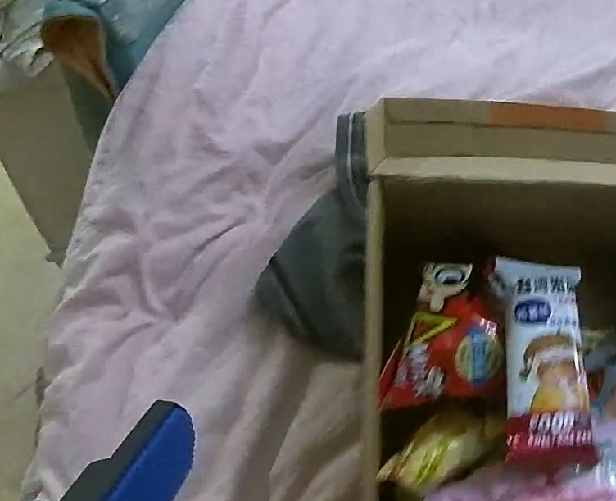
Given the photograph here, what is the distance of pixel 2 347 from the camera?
100.6 centimetres

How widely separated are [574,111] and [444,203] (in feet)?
0.699

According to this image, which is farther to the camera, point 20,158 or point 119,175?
point 20,158

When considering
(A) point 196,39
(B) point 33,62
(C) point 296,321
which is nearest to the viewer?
(C) point 296,321

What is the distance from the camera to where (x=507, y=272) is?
22.9cm

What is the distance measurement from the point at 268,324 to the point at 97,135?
11.04 inches

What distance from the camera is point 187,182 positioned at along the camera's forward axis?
16.41 inches

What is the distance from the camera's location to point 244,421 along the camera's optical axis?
30.3cm

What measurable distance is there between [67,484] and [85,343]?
10.1cm

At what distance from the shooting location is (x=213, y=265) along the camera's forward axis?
392 mm

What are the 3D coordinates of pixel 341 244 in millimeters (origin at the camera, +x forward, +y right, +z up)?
(345, 23, 4)

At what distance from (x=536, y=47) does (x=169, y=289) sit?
0.569m

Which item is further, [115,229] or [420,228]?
[115,229]

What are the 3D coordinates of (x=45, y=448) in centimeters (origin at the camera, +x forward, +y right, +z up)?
(30.5, -19.3, -13.5)

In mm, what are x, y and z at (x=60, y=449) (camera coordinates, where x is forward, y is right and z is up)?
(300, -177, -132)

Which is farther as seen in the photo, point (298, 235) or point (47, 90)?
point (47, 90)

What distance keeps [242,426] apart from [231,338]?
67 mm

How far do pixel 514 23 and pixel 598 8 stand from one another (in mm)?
175

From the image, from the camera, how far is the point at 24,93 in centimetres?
66.2

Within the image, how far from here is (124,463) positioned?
0.086 m

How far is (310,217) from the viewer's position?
37.5 centimetres

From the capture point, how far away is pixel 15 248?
1.217 m

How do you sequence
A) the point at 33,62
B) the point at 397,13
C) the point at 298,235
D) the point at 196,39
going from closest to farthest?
1. the point at 298,235
2. the point at 196,39
3. the point at 33,62
4. the point at 397,13
